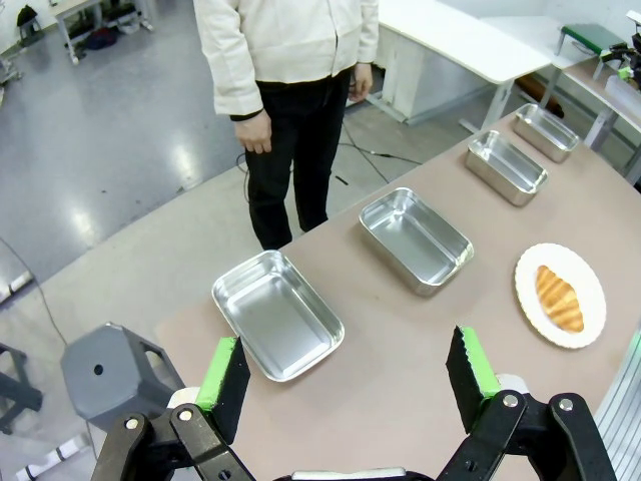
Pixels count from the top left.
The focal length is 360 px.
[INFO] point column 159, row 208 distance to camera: 183 cm
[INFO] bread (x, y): column 558, row 296
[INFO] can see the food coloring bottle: no
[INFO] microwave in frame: no
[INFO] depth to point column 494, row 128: 87 cm
